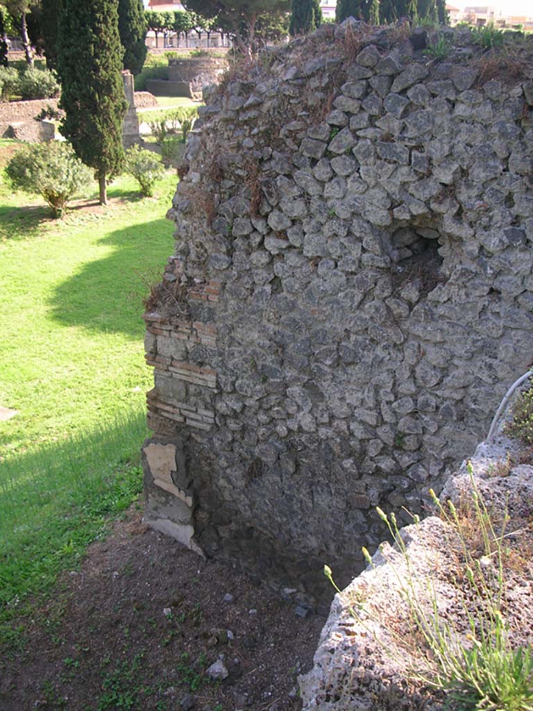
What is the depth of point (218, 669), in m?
4.059
